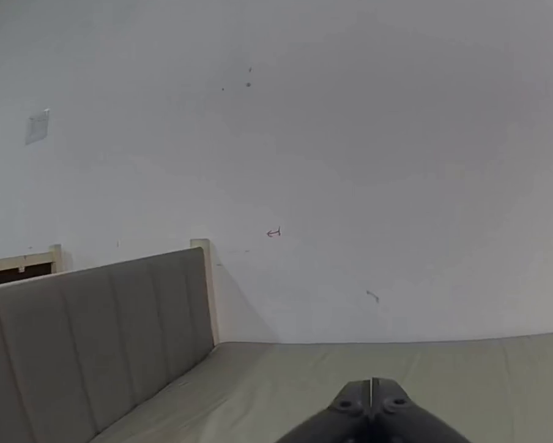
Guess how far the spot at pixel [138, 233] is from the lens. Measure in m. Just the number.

1.431

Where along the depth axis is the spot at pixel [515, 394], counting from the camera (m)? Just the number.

0.605

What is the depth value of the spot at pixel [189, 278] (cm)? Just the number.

113.3

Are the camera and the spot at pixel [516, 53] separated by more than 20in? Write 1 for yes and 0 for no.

1

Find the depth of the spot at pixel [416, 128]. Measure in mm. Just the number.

1064

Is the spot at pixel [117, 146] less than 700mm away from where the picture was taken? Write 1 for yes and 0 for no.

0

